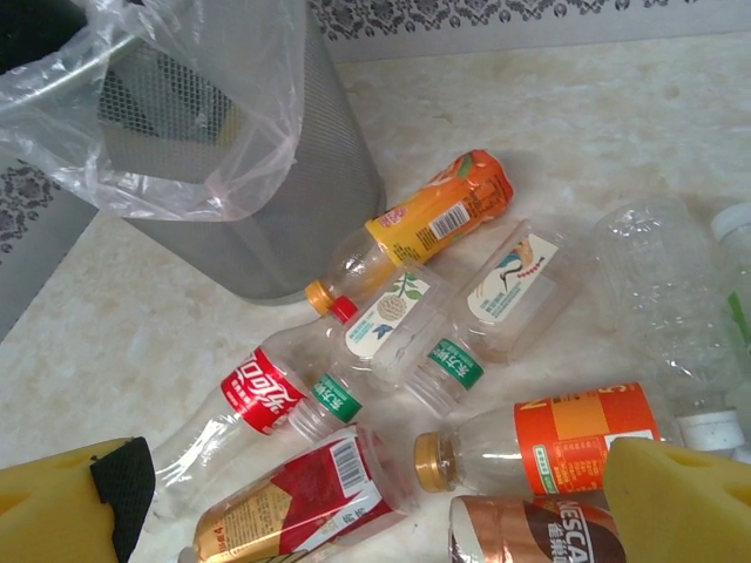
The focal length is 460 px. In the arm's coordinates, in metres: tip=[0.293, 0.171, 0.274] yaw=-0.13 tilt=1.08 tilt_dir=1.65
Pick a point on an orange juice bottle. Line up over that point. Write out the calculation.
Orange juice bottle: pixel (440, 217)
Spot straight below the gripper: (509, 542)
Error right in the image ≈ -0.019 m
Error up in the image ≈ 0.244 m
Image right, in the arm's axes = (cos(yaw), sin(yaw)) = (cos(-0.13), sin(-0.13)) = (0.992, -0.130)
Image up, in the arm's axes = (-sin(yaw), cos(yaw)) = (0.130, 0.992)
Move = error right × image right + error up × image up = -0.019 × (0.992, -0.130) + 0.244 × (0.130, 0.992) = (0.013, 0.245) m
Goal = tip + move = (0.293, 0.171) + (0.013, 0.245) = (0.306, 0.416) m
Length of the move = √(0.013² + 0.245²) = 0.245 m
Lined up before moving (within 0.02 m)? 0.245 ≥ 0.02, so no
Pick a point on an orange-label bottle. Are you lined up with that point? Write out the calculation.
Orange-label bottle: pixel (563, 440)
Spot straight below the gripper: (509, 542)
Error right in the image ≈ 0.040 m
Error up in the image ≈ 0.051 m
Image right, in the arm's axes = (cos(yaw), sin(yaw)) = (cos(-0.13), sin(-0.13)) = (0.992, -0.130)
Image up, in the arm's axes = (-sin(yaw), cos(yaw)) = (0.130, 0.992)
Move = error right × image right + error up × image up = 0.040 × (0.992, -0.130) + 0.051 × (0.130, 0.992) = (0.046, 0.045) m
Goal = tip + move = (0.293, 0.171) + (0.046, 0.045) = (0.339, 0.216) m
Length of the move = √(0.046² + 0.045²) = 0.064 m
Lined up (within 0.02 m)? 0.064 ≥ 0.02, so no
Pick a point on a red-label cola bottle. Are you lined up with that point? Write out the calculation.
Red-label cola bottle: pixel (252, 394)
Spot straight below the gripper: (509, 542)
Error right in the image ≈ -0.179 m
Error up in the image ≈ 0.108 m
Image right, in the arm's axes = (cos(yaw), sin(yaw)) = (cos(-0.13), sin(-0.13)) = (0.992, -0.130)
Image up, in the arm's axes = (-sin(yaw), cos(yaw)) = (0.130, 0.992)
Move = error right × image right + error up × image up = -0.179 × (0.992, -0.130) + 0.108 × (0.130, 0.992) = (-0.164, 0.130) m
Goal = tip + move = (0.293, 0.171) + (-0.164, 0.130) = (0.129, 0.301) m
Length of the move = √((-0.164)² + 0.130²) = 0.209 m
Lined up (within 0.02 m)? 0.209 ≥ 0.02, so no
